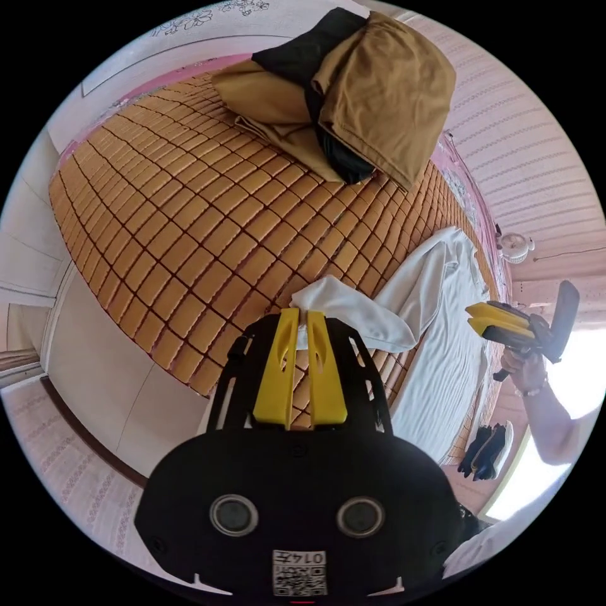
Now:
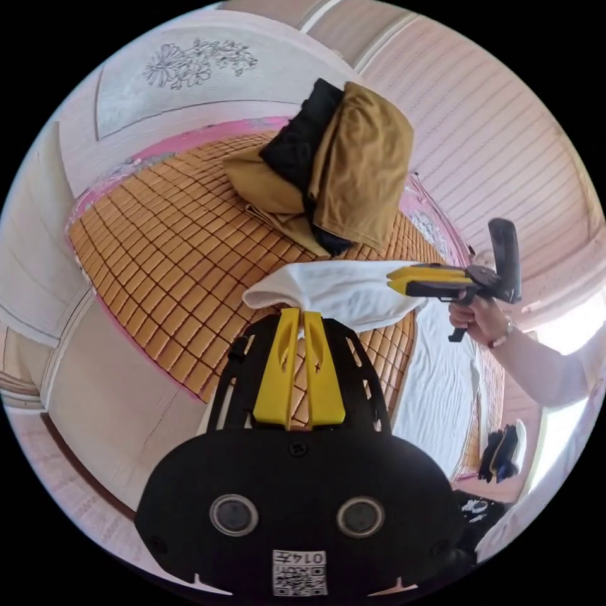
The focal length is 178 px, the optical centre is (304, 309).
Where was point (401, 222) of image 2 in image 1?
[432, 173]
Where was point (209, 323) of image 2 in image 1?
[164, 259]
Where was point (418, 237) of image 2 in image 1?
[449, 194]
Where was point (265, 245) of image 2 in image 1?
[255, 161]
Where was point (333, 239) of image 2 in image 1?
[348, 157]
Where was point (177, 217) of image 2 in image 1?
[151, 140]
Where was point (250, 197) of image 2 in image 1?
[240, 107]
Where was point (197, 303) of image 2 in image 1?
[153, 233]
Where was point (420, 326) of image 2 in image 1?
[443, 295]
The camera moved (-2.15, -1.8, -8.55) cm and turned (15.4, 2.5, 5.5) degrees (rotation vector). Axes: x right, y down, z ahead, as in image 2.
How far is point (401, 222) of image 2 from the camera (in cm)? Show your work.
Same point in image 1: (432, 173)
Lens distortion: too large to triangulate
Depth by eye ≈ 61.2 cm
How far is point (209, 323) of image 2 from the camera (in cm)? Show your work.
Same point in image 1: (164, 259)
Lens distortion: too large to triangulate
Depth by eye ≈ 23.8 cm
